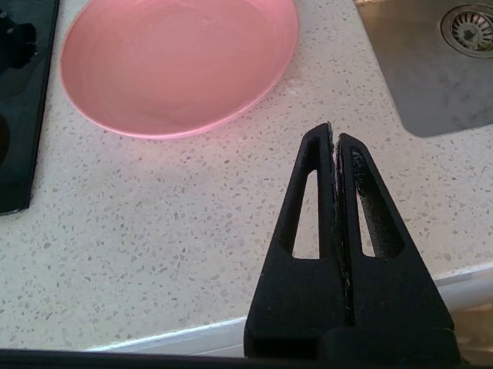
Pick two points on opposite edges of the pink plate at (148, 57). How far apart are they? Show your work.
Physical span ≈ 19.9 cm
Edge pixels: (64, 87), (294, 6)
Span in the image = √((294 - 64)² + (87 - 6)²) = 244 px
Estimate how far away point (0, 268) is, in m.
0.27
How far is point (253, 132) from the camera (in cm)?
30.7
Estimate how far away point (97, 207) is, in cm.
29.0
